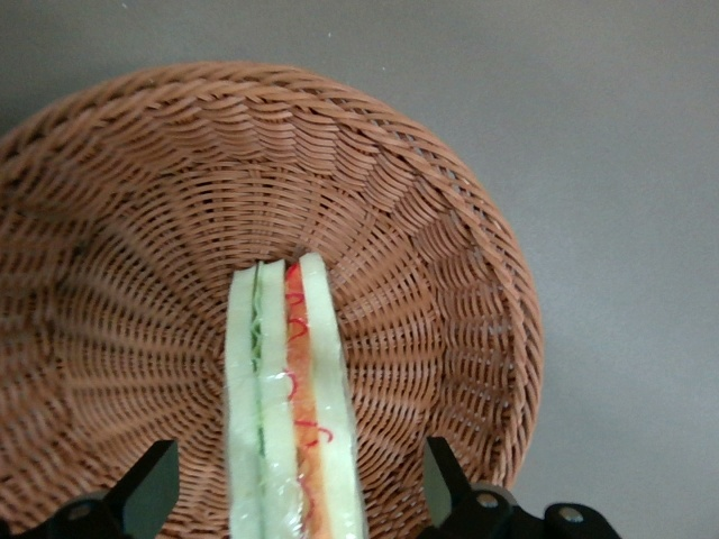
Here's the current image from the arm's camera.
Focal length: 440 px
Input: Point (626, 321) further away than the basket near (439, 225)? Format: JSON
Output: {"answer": true}
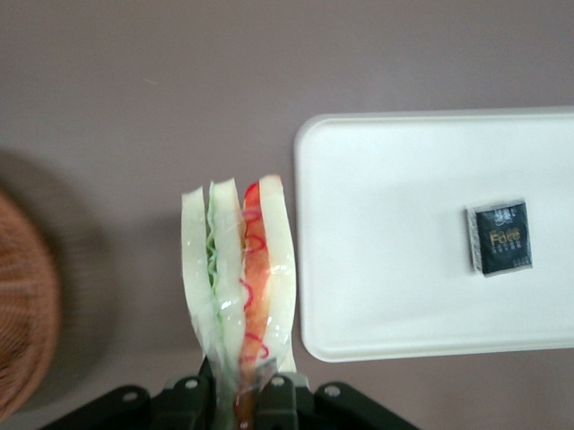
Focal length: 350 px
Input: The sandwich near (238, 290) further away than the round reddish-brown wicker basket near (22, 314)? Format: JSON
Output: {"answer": false}
